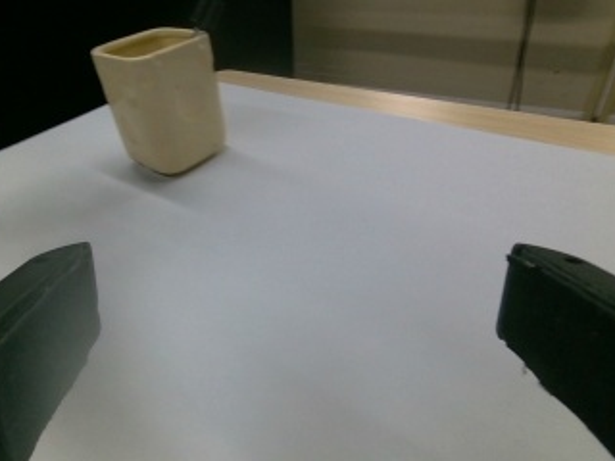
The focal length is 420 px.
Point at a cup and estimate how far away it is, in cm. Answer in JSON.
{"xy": [156, 62], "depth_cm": 32.2}
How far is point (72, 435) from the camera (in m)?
0.198
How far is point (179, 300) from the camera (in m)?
0.258
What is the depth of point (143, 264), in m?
0.291
